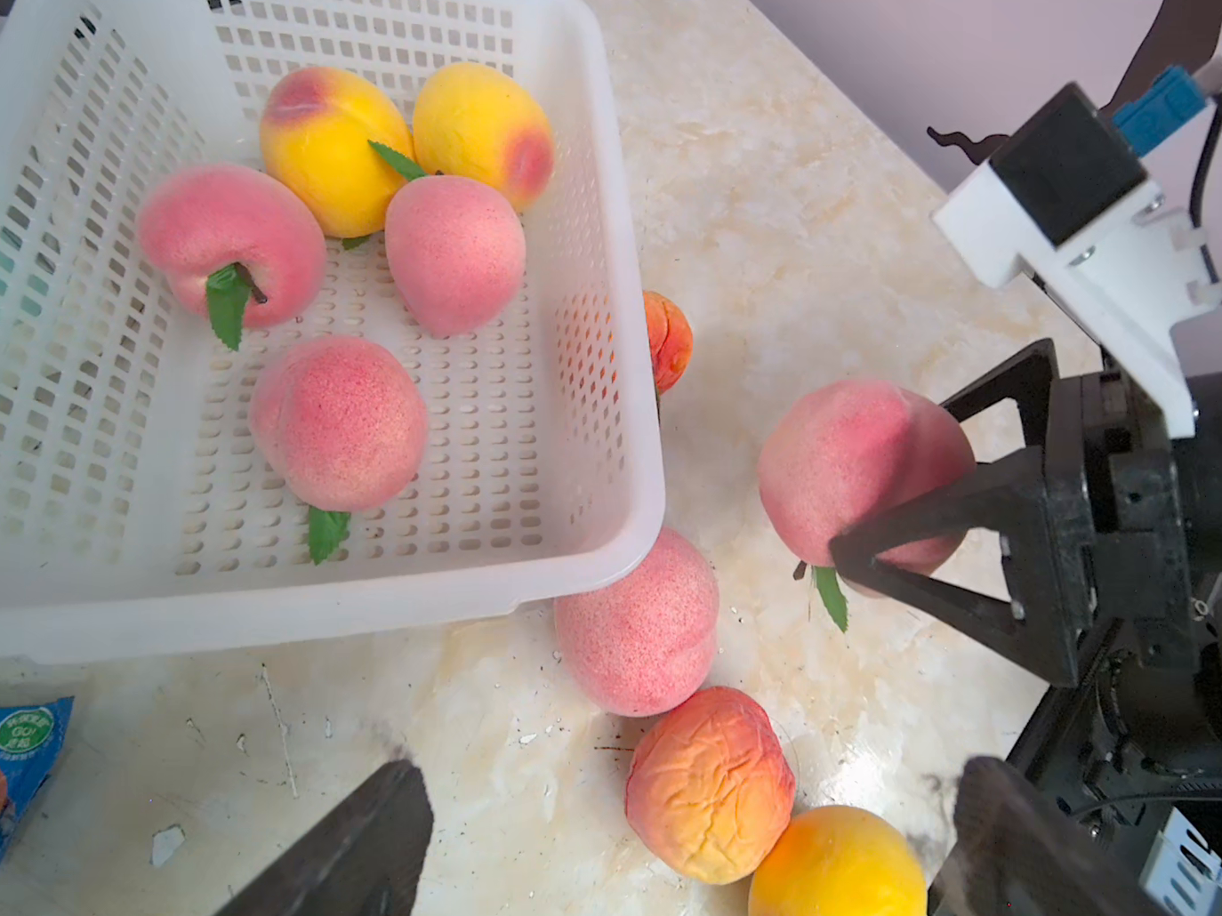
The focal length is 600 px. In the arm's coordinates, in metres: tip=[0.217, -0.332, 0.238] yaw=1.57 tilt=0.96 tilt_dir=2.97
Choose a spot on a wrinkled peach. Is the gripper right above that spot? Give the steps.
Wrinkled peach: pixel (709, 782)
Where the gripper would land: (573, 790)
Error right in the image ≈ 0.050 m
Error up in the image ≈ 0.003 m
Image right, in the arm's axes = (cos(yaw), sin(yaw)) = (cos(1.57), sin(1.57)) = (0.001, 1.000)
Image up, in the arm's axes = (-sin(yaw), cos(yaw)) = (-1.000, 0.001)
Move = error right × image right + error up × image up = 0.050 × (0.001, 1.000) + 0.003 × (-1.000, 0.001) = (-0.003, 0.050) m
New position = tip + move = (0.217, -0.332) + (-0.003, 0.050) = (0.214, -0.282) m
Length of the move = √((-0.003)² + 0.050²) = 0.050 m
Lined up (within 0.02 m)? 0.050 ≥ 0.02, so no
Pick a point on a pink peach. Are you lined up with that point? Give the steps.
Pink peach: pixel (849, 453)
Where the gripper would land: (573, 790)
Error right in the image ≈ 0.079 m
Error up in the image ≈ 0.102 m
Image right, in the arm's axes = (cos(yaw), sin(yaw)) = (cos(1.57), sin(1.57)) = (0.001, 1.000)
Image up, in the arm's axes = (-sin(yaw), cos(yaw)) = (-1.000, 0.001)
Move = error right × image right + error up × image up = 0.079 × (0.001, 1.000) + 0.102 × (-1.000, 0.001) = (-0.102, 0.079) m
New position = tip + move = (0.217, -0.332) + (-0.102, 0.079) = (0.115, -0.253) m
Length of the move = √((-0.102)² + 0.079²) = 0.129 m
Lined up (within 0.02 m)? 0.129 ≥ 0.02, so no
